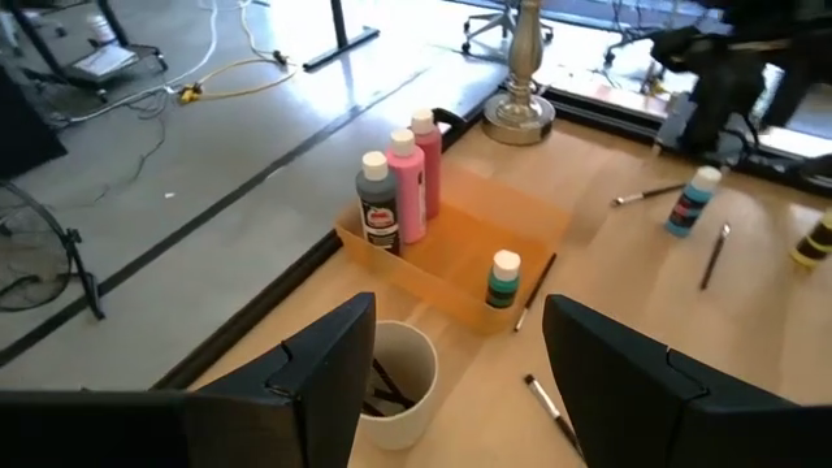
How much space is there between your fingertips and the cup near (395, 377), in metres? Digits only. 0.311
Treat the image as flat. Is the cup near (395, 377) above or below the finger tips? below
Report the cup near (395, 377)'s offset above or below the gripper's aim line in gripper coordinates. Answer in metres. down by 0.204
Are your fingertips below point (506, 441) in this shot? no
